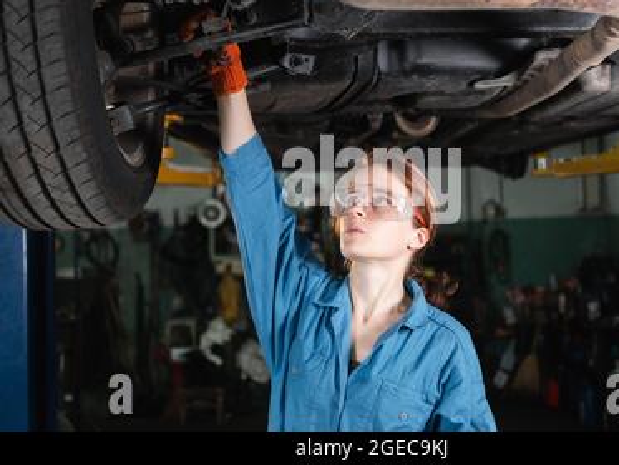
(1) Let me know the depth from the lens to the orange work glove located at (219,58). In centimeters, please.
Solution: 214.5
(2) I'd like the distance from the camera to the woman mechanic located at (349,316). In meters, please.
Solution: 2.023
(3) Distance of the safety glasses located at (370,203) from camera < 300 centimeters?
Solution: Yes.
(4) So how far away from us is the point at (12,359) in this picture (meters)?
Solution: 2.641
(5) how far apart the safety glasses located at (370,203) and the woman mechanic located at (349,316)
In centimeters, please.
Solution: 22.0
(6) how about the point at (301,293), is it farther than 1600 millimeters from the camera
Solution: Yes.
